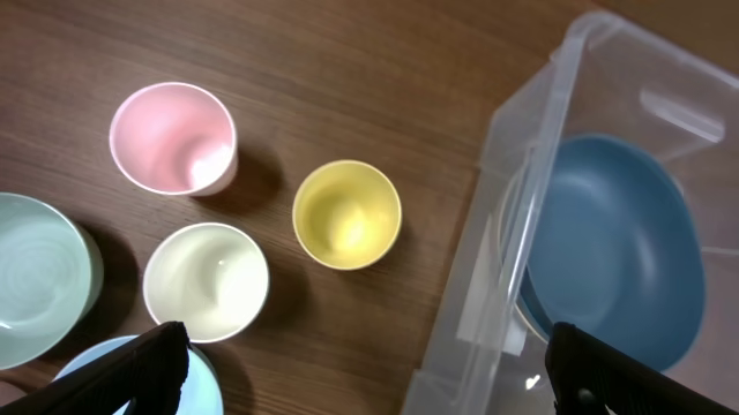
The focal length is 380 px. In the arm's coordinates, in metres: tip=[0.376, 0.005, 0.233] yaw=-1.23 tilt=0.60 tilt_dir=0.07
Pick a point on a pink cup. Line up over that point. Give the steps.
Pink cup: at (173, 128)
Spot straight below the gripper: (317, 277)
Gap right in the image ≈ -0.120 m
Gap up in the image ≈ 0.120 m
Image right, in the arm's axes = (cos(yaw), sin(yaw)) = (cos(-1.23), sin(-1.23)) = (0.334, -0.942)
Image up, in the arm's axes = (-sin(yaw), cos(yaw)) = (0.942, 0.334)
Move = gap right × image right + gap up × image up = -0.120 × (0.334, -0.942) + 0.120 × (0.942, 0.334) = (0.073, 0.153) m
New position = tip + move = (0.376, 0.005) + (0.073, 0.153) = (0.449, 0.158) m
Distance to move = √(0.073² + 0.153²) = 0.170 m
Already lined up (within 0.02 m)? 0.170 ≥ 0.02, so no
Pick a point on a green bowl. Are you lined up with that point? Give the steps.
Green bowl: at (50, 253)
Spot straight below the gripper: (317, 277)
Gap right in the image ≈ -0.214 m
Gap up in the image ≈ 0.019 m
Image right, in the arm's axes = (cos(yaw), sin(yaw)) = (cos(-1.23), sin(-1.23)) = (0.334, -0.942)
Image up, in the arm's axes = (-sin(yaw), cos(yaw)) = (0.942, 0.334)
Move = gap right × image right + gap up × image up = -0.214 × (0.334, -0.942) + 0.019 × (0.942, 0.334) = (-0.054, 0.208) m
New position = tip + move = (0.376, 0.005) + (-0.054, 0.208) = (0.322, 0.213) m
Distance to move = √((-0.054)² + 0.208²) = 0.215 m
Lined up (within 0.02 m)? 0.215 ≥ 0.02, so no
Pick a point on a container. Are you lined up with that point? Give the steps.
Container: at (625, 87)
Spot straight below the gripper: (317, 277)
Gap right in the image ≈ 0.238 m
Gap up in the image ≈ 0.159 m
Image right, in the arm's axes = (cos(yaw), sin(yaw)) = (cos(-1.23), sin(-1.23)) = (0.334, -0.942)
Image up, in the arm's axes = (-sin(yaw), cos(yaw)) = (0.942, 0.334)
Move = gap right × image right + gap up × image up = 0.238 × (0.334, -0.942) + 0.159 × (0.942, 0.334) = (0.229, -0.171) m
New position = tip + move = (0.376, 0.005) + (0.229, -0.171) = (0.605, -0.166) m
Distance to move = √(0.229² + (-0.171)²) = 0.286 m
Lined up (within 0.02 m)? 0.286 ≥ 0.02, so no
